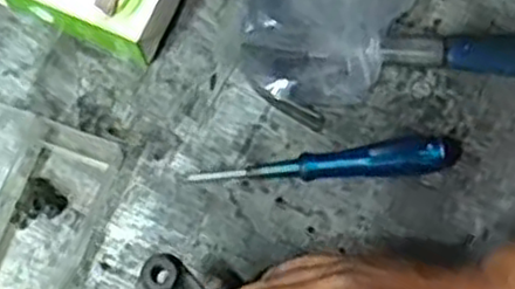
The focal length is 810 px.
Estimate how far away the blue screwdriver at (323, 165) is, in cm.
60.6
